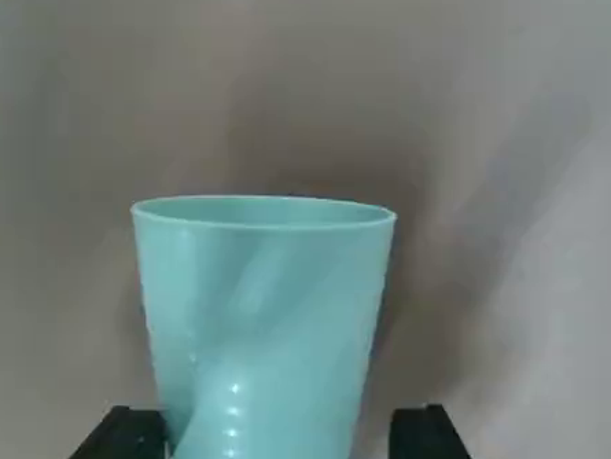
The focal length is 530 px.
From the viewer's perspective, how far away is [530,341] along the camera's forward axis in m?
0.178

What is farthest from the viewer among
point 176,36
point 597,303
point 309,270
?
point 176,36

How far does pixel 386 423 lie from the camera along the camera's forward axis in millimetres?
185

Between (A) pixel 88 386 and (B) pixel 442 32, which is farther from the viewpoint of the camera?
(A) pixel 88 386

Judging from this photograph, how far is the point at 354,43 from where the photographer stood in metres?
0.186

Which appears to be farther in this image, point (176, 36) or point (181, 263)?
point (176, 36)

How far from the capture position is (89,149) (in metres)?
0.200

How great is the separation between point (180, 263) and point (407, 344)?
9.1 cm

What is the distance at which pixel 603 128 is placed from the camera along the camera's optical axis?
0.572 feet

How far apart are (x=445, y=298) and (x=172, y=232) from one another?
9.9 cm

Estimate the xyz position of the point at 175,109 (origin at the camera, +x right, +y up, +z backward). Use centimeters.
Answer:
(-4.7, 4.4, -19.5)

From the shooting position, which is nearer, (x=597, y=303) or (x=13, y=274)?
(x=597, y=303)

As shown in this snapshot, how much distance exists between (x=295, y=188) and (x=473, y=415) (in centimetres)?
10.1

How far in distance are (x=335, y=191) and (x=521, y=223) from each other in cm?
6.4

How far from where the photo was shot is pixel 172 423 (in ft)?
0.483

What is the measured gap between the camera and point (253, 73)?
19.1 centimetres

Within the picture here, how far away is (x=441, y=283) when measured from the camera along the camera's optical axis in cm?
18.2

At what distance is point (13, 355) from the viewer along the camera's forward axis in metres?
0.206

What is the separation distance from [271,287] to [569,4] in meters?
0.139

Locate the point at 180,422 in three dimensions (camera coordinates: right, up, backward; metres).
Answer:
(-0.034, -0.053, -0.144)

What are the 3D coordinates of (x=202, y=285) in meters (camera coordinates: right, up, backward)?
(-0.025, -0.014, -0.129)

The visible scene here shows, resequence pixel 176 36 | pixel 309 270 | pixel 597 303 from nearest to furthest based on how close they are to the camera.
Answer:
pixel 309 270 → pixel 597 303 → pixel 176 36

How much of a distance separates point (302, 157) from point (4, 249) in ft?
0.398
